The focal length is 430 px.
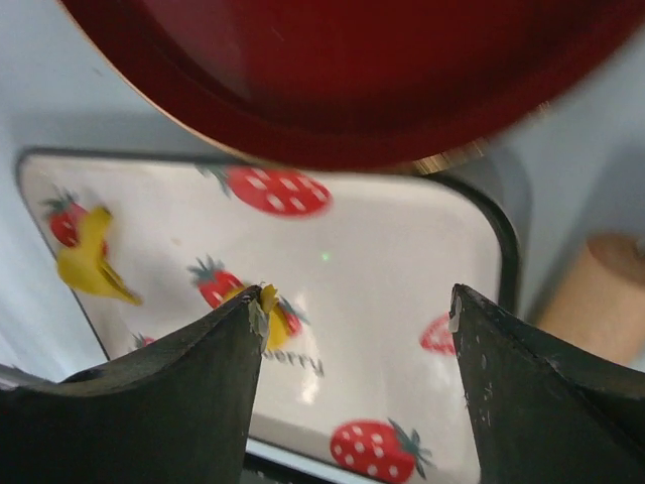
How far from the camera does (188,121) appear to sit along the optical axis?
22.4cm

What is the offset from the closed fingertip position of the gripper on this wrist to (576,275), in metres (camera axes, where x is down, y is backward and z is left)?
(-0.004, -0.021, -0.093)

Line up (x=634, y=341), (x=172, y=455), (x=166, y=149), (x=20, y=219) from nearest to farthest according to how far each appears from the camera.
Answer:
(x=172, y=455), (x=634, y=341), (x=166, y=149), (x=20, y=219)

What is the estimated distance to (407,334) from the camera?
262mm

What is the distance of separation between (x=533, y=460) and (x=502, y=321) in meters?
0.036

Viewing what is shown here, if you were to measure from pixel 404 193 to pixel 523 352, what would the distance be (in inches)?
5.31

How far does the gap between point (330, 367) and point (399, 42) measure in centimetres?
22.0

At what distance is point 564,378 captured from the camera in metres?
0.069

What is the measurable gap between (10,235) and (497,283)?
1.423 ft

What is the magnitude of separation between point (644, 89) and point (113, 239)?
1.141 ft

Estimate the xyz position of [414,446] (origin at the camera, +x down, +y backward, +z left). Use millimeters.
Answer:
(152, -316, -69)

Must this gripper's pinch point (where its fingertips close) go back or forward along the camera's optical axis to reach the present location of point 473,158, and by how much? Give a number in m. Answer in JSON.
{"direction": "forward", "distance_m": 0.044}

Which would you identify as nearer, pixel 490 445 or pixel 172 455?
pixel 172 455

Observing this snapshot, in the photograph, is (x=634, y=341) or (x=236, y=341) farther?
(x=634, y=341)

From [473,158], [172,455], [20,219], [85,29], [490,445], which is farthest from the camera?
[20,219]

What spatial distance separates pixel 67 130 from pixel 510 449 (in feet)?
1.085

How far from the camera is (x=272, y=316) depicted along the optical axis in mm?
306

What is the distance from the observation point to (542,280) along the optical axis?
207 millimetres

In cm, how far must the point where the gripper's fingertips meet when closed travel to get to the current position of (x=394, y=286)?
10.3

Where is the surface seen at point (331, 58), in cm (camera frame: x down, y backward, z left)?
(-8.3, -19.8, -0.4)

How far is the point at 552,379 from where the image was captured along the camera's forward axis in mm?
70

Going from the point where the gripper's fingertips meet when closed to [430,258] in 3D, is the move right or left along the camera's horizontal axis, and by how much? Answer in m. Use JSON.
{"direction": "right", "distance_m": 0.045}

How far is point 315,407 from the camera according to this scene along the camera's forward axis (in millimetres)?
347

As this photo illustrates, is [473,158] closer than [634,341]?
No

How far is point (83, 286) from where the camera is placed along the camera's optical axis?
37.9 cm

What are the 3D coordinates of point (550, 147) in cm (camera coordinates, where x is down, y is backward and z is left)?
(-4.0, -17.5, -9.6)

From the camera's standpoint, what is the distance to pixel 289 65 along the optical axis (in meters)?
0.208
